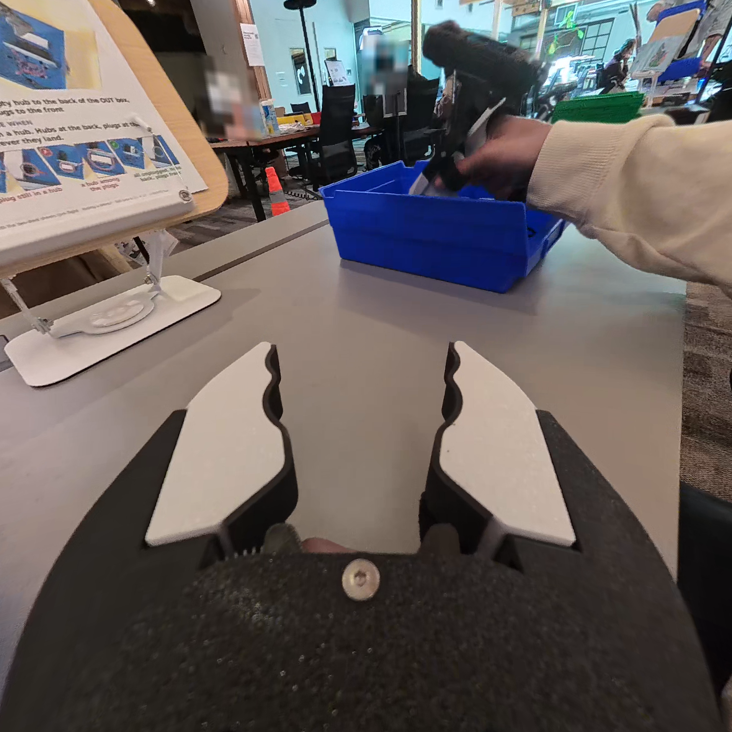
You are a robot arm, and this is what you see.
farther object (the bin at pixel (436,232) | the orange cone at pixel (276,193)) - the orange cone
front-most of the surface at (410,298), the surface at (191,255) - the surface at (410,298)
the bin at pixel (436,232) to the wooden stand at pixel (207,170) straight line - 28 cm
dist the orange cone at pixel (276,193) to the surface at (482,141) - 165 cm
